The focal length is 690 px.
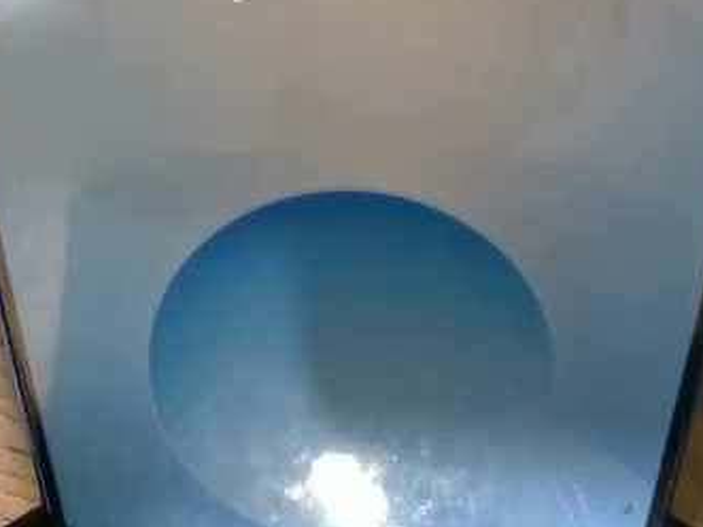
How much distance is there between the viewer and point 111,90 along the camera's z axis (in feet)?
0.21

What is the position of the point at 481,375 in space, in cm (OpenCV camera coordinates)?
(1.4, 1.2, 7.4)

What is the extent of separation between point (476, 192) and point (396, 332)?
1.7cm

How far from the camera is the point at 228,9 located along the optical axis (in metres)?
0.06

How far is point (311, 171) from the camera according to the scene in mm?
67

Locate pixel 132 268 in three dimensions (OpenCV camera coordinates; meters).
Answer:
(-0.023, 0.001, 0.071)

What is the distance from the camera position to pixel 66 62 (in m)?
0.06

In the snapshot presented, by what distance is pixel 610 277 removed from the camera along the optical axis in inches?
2.73

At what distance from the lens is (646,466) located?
7.7 cm

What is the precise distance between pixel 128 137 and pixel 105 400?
3.0 centimetres

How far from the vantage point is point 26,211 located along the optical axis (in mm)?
70

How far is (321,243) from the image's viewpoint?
69mm

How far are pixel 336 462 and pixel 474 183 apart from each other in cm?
3.6

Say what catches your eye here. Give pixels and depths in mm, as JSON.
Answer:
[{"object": "phone", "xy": [353, 324], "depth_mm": 73}]
